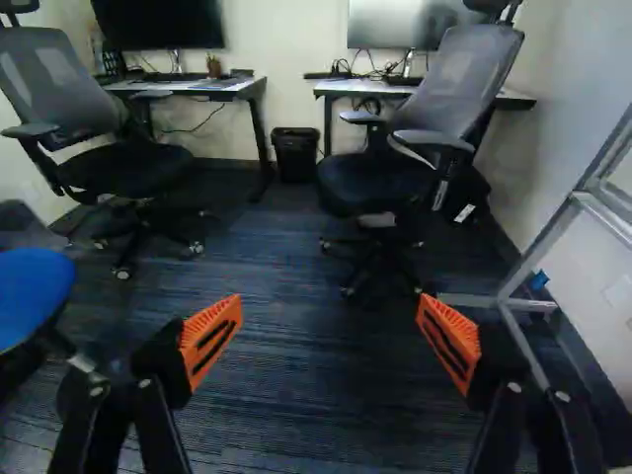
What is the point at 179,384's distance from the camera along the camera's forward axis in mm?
116

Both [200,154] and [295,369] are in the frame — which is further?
[200,154]

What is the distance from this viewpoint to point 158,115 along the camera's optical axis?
201.4 centimetres

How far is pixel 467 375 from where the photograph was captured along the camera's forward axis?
4.68 inches

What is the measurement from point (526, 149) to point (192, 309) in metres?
1.97

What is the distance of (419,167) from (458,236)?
738mm

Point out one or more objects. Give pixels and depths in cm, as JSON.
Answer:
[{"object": "black wastebasket", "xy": [297, 156], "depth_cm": 188.2}]

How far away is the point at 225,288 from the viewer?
47.46 inches

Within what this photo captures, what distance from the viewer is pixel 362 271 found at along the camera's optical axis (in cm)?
129.6

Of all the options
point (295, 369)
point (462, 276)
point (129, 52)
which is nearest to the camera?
point (295, 369)

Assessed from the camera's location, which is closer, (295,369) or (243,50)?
(295,369)

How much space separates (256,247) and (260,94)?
3.896 ft

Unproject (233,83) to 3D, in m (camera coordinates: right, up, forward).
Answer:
(-0.565, 1.004, 1.441)

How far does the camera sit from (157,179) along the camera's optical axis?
1052 mm

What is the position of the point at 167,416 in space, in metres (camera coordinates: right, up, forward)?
(-0.063, -0.068, 0.093)

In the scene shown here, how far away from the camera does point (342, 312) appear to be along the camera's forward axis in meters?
1.11

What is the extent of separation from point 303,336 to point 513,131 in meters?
1.70

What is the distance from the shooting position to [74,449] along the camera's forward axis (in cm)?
7.6
